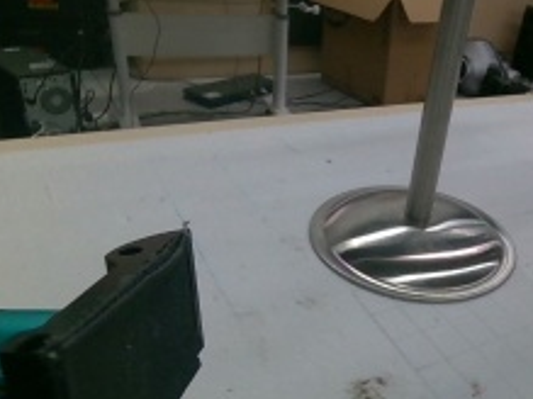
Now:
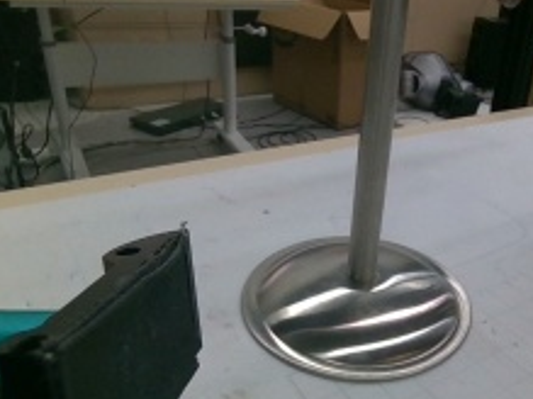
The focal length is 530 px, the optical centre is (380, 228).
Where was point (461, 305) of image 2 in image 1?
[506, 250]
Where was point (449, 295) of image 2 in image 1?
[496, 242]
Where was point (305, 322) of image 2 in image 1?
[367, 252]
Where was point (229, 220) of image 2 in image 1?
[297, 165]
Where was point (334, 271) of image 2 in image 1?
[393, 210]
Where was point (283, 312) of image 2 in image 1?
[347, 243]
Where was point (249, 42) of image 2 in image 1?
[301, 21]
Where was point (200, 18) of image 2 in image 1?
out of view
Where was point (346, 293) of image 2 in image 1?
[403, 231]
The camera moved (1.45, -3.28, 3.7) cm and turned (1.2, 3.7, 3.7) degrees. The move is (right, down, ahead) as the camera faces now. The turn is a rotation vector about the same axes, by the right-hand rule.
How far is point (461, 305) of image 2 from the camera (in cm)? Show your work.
In image 1: (506, 250)
Lens distortion: small
Corrected for the turn = (506, 250) rotated by (-1.2, -3.7, -3.7) degrees = (472, 254)
Disparity in y = 254 − 305 = -51 px
Pixels from centre = 254 − 228 = 26 px
Depth = (focal length × move down − pixels from centre × move ahead) / disparity = (530 × (-3.28) − 26 × 3.7) / (-51) = (-1738.4 − 96.2) / (-51) = -1834.6 / (-51) = 36.0 cm
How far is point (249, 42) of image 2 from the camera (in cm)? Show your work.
In image 1: (301, 21)
Lens distortion: small
Corrected for the turn = (301, 21) rotated by (-1.2, -3.7, -3.7) degrees = (253, 38)
Disparity in x = 253 − 249 = 4 px, too small to triangulate
Depth ≈ 257.0 cm
